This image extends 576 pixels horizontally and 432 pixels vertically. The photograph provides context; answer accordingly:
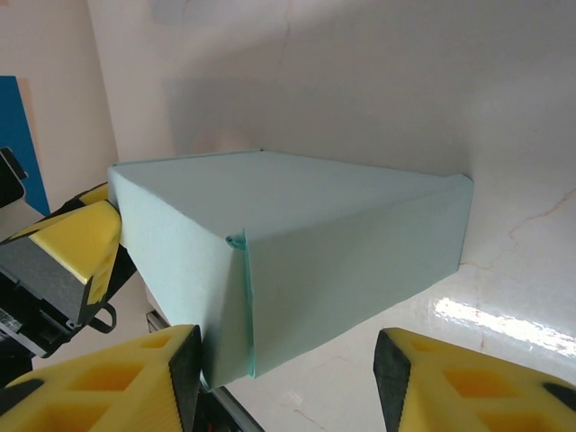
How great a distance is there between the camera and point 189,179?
0.154 metres

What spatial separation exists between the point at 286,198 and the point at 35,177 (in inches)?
27.07

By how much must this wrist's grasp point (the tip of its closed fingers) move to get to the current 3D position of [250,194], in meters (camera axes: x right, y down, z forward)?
(-0.014, -0.041, 0.033)

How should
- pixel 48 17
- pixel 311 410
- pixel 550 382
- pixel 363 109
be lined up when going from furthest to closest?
1. pixel 48 17
2. pixel 311 410
3. pixel 363 109
4. pixel 550 382

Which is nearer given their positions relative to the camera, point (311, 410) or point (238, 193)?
point (238, 193)

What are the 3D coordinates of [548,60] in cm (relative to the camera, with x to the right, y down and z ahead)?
(8.1, -4.8, 10.9)

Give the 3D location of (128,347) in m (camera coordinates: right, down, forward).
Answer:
(-0.034, 0.029, 0.076)

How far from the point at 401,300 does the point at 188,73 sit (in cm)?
29.0

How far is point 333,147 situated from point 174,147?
263 millimetres

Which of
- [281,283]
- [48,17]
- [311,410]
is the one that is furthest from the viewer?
[48,17]

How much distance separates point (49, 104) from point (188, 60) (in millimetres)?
467

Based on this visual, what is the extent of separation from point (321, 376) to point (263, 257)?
0.196 metres

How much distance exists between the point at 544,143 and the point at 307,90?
123 mm

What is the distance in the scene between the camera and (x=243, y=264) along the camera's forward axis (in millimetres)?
86

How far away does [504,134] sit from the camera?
12.3cm

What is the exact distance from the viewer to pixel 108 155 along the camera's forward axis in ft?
2.284

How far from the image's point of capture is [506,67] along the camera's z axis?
0.388 ft

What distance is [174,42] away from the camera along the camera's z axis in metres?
0.342

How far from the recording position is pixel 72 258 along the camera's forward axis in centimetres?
17.4

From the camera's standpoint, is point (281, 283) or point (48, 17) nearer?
point (281, 283)

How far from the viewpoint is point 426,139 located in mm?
148

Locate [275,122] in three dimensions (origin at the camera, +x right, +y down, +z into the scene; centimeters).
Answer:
(-0.7, -6.1, 23.2)

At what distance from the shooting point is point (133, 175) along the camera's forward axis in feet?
0.553

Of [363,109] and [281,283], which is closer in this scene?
[281,283]

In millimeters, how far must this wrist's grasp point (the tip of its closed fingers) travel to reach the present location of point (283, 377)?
231

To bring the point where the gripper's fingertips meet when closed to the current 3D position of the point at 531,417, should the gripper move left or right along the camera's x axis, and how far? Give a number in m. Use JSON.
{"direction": "right", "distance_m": 0.039}

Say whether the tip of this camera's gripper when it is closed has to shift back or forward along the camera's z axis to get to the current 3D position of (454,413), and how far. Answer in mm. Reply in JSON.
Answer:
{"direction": "back", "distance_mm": 39}
